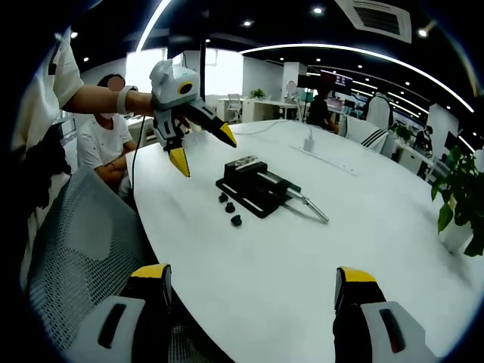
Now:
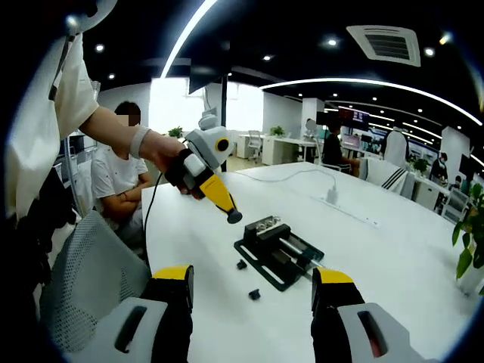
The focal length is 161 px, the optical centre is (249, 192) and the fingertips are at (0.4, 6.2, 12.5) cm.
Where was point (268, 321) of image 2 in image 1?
[249, 242]
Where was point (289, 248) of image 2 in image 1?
[266, 180]
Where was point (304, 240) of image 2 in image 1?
[282, 177]
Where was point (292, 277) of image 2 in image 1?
[271, 207]
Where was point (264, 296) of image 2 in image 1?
[245, 222]
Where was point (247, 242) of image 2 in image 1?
[228, 179]
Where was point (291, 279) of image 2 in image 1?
[270, 209]
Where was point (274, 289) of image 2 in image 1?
[255, 216]
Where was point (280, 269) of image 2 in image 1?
[259, 200]
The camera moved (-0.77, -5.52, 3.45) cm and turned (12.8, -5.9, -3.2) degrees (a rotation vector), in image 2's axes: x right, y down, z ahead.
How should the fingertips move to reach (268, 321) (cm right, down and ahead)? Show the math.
In image 1: (249, 242)
Lens distortion: too large to triangulate
Depth by eye ≈ 17.6 cm
Right of the camera ≈ 2.6 cm
Down from the camera ≈ 18.5 cm
From the fingertips = (right, down, depth) − fingertips = (2.6, 18.5, 17.6) − (0.4, 6.2, 12.5) = (2.2, 12.3, 5.1) cm
Is that point where the fingertips would close? no
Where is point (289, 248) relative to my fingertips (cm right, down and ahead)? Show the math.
In image 1: (266, 180)
Lens distortion: too large to triangulate
Depth by eye ≈ 28.3 cm
Right of the camera ≈ 7.4 cm
Down from the camera ≈ 10.5 cm
From the fingertips = (right, down, depth) − fingertips = (7.4, 10.5, 28.3) − (0.4, 6.2, 12.5) = (7.0, 4.3, 15.8) cm
Is that point where the fingertips would close? no
